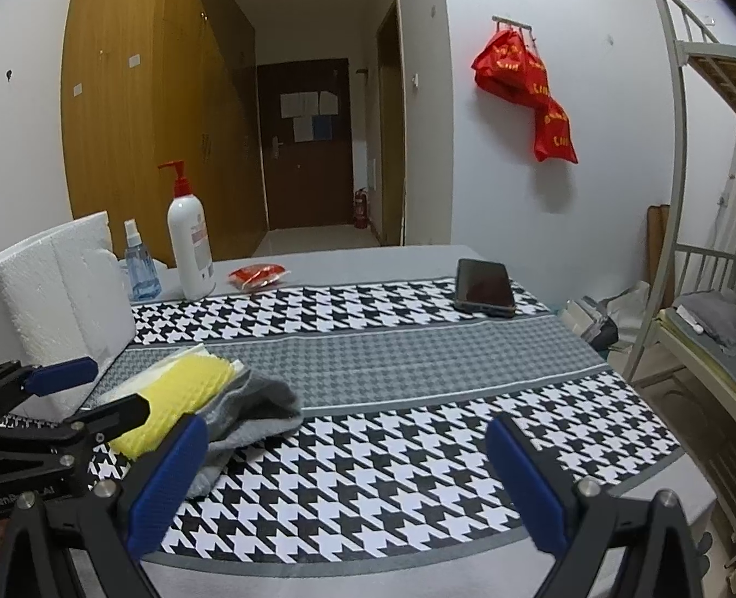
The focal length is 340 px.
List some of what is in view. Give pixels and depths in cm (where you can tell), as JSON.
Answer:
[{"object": "black phone", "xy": [484, 288], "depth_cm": 41.9}, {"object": "sock", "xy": [258, 408], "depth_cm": 21.7}, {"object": "blue spray bottle", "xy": [141, 266], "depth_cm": 42.8}, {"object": "bunk bed", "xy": [716, 255]}, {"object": "sleeve", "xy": [176, 402], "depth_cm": 20.3}]

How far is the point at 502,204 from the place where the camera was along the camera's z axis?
1353 millimetres

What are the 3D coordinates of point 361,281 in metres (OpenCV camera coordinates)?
(-0.009, -0.025, 0.471)

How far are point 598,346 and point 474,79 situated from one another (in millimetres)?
1279

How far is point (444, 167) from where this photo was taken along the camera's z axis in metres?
1.37

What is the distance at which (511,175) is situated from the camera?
1.30 metres

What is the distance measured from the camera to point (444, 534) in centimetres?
15.0

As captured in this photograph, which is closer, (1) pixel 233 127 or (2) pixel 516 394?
(2) pixel 516 394

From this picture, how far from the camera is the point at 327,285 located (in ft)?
1.51

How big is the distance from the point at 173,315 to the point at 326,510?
1.113 feet

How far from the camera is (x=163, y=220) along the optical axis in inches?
51.04

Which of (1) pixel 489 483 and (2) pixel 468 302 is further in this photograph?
(2) pixel 468 302

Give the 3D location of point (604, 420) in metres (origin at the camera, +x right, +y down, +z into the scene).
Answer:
(0.201, 0.096, 0.215)

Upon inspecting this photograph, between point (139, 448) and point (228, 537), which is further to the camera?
point (139, 448)

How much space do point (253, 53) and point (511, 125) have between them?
3.19m

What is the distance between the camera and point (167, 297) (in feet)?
1.46

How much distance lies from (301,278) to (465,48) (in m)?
1.26

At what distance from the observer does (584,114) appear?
118.5cm
